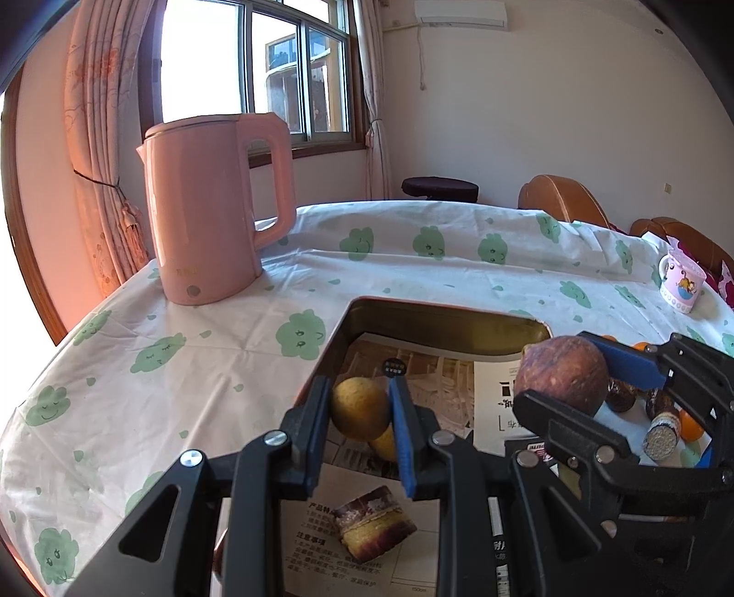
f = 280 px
What's the distance from my viewpoint to the surface at column 424, row 121?
[a] 333.7 centimeters
[b] 194.8 centimeters
[b] 194.8 centimeters
What's the distance from my viewpoint to the surface at column 462, row 263?
[a] 19.5 centimeters
[b] 34.0 centimeters
[b] 34.0 centimeters
What's the distance from my viewpoint to the surface at column 482, row 216?
[a] 36.5 centimeters
[b] 71.1 centimeters
[c] 270.2 centimeters
[d] 138.6 centimeters
[a] 36.5 centimeters
